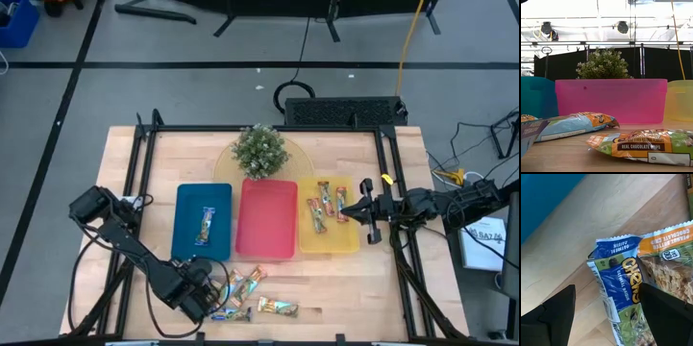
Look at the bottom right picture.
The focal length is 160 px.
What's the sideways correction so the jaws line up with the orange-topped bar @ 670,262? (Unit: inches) right by 1.6in
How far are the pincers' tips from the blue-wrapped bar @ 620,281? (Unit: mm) 17mm
